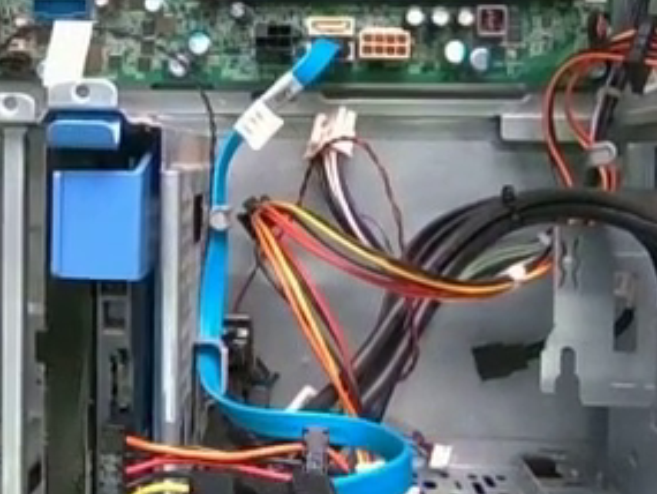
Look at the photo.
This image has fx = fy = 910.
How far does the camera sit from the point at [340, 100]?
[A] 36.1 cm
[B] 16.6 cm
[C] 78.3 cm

A

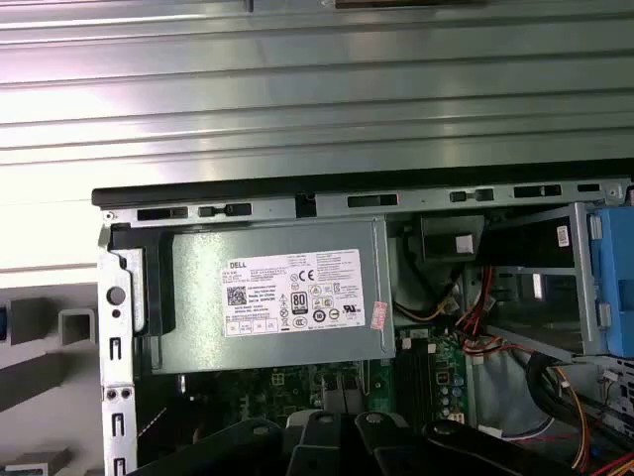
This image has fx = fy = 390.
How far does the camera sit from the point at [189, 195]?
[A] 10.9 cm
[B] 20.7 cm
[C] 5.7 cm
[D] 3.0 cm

B

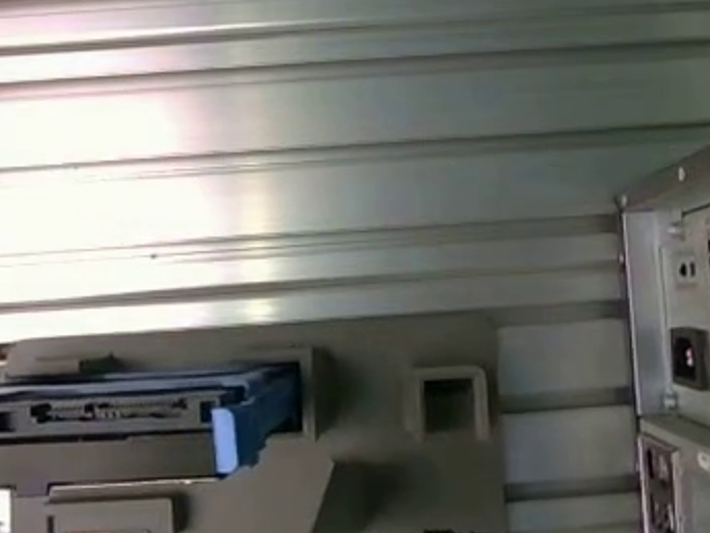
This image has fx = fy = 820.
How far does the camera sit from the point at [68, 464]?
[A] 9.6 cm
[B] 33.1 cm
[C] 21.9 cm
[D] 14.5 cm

C

